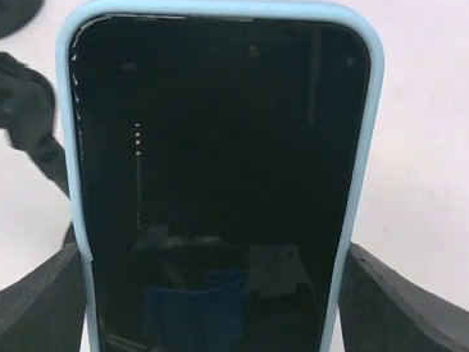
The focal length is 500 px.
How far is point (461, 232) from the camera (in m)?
0.366
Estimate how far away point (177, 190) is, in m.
0.130
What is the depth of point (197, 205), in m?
0.132
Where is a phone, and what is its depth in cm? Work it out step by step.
Pixel: (219, 218)
Opposite edges: (72, 218), (354, 218)
Size in pixels = 354 - 72 = 282 px
Physical size ≈ 7.5 cm
Distance from the camera = focal length · physical size / size in pixels = 500 · 7.5 / 282 = 13.3 cm
